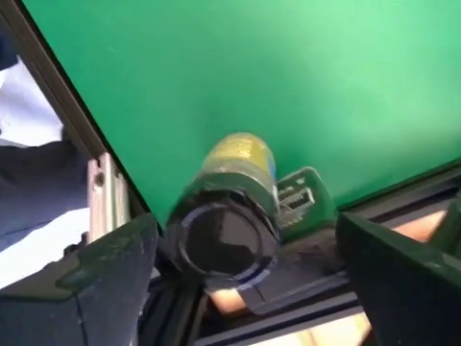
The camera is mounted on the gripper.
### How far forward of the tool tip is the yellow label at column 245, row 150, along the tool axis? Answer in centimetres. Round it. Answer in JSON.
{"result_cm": 7}

